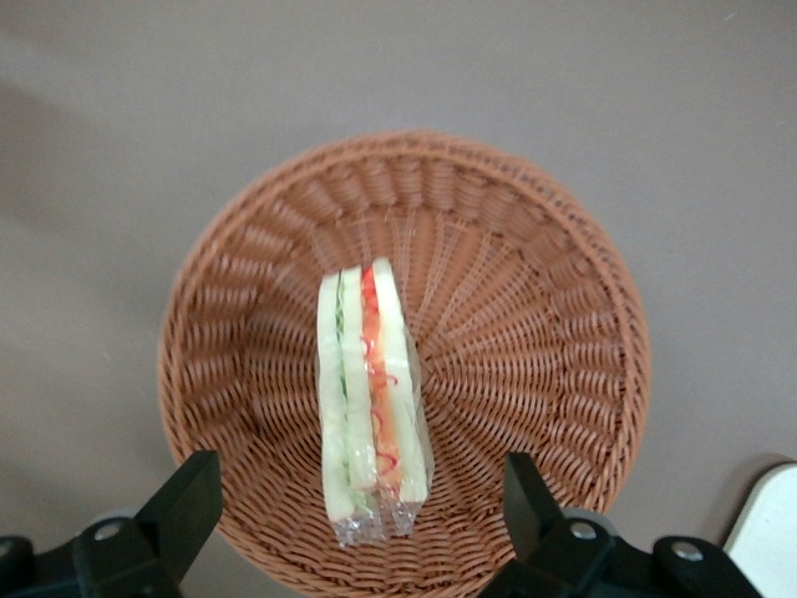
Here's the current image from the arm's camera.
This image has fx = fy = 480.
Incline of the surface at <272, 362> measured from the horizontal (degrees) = 1
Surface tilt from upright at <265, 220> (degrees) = 28
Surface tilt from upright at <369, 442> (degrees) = 57
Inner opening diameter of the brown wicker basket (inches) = 10.5
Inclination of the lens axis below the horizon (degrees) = 86
